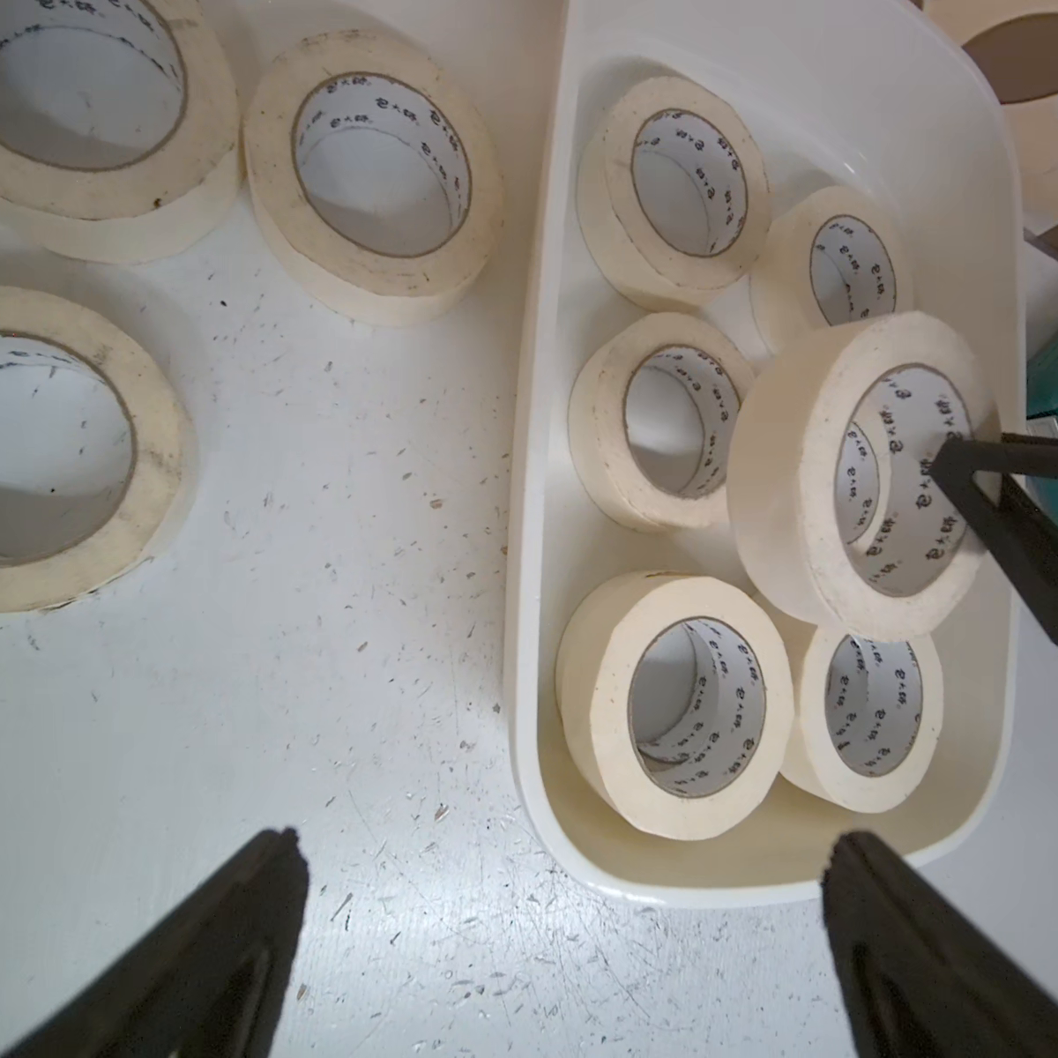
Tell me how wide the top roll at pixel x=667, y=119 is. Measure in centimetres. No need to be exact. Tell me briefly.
12 centimeters
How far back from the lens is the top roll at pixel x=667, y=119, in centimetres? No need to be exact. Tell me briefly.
34 centimeters, roughly.
